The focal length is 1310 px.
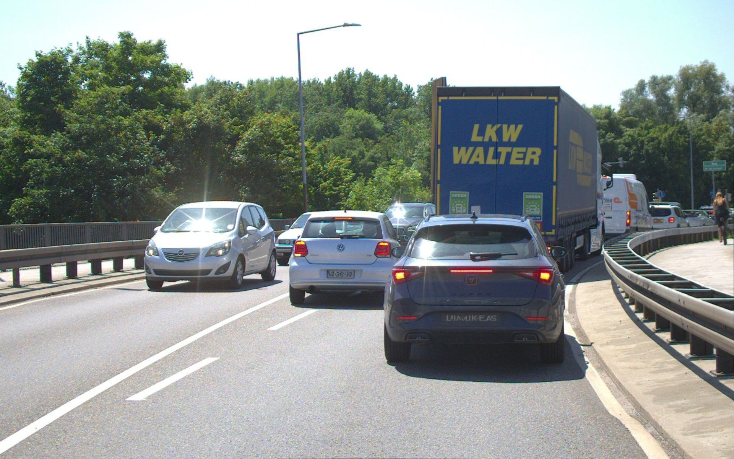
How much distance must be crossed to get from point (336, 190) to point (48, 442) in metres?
57.5

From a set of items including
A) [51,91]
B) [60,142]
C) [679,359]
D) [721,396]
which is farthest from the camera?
[51,91]

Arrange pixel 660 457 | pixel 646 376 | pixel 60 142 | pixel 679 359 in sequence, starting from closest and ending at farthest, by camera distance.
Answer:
pixel 660 457
pixel 646 376
pixel 679 359
pixel 60 142

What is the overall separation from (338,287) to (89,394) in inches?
355

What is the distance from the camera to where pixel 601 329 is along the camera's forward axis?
52.7 feet

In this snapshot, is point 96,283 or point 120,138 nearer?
point 96,283

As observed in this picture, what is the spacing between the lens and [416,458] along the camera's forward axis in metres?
8.09

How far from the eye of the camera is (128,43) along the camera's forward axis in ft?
180

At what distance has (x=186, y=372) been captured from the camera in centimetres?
1221

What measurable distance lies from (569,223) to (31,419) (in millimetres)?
18720

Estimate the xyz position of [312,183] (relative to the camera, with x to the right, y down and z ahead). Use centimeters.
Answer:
(-230, -183, 5782)

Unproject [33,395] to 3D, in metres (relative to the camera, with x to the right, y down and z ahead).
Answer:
(-2.71, 1.39, 10.71)

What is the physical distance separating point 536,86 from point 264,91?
30.5 meters

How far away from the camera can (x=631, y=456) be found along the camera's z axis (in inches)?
318

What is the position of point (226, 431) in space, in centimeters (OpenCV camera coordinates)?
(-96, 143, 910)

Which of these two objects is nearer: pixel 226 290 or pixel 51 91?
pixel 226 290

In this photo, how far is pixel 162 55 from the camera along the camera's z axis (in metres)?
54.4

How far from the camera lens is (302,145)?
55748mm

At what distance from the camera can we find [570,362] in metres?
12.3

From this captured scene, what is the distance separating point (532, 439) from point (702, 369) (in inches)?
124

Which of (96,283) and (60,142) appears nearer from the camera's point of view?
(96,283)

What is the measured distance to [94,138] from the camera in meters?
50.2

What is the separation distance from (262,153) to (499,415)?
1714 inches
